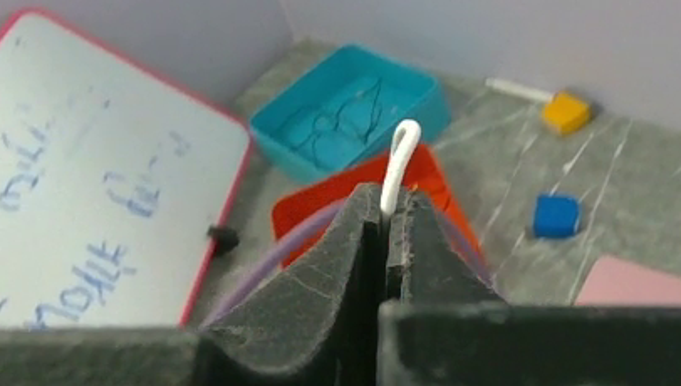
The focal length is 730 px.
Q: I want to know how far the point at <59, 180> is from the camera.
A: 767 mm.
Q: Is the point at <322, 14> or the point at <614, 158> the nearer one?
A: The point at <614, 158>.
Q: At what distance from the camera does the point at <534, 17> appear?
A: 775 mm.
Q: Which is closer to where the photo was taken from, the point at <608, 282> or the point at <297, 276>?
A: The point at <297, 276>.
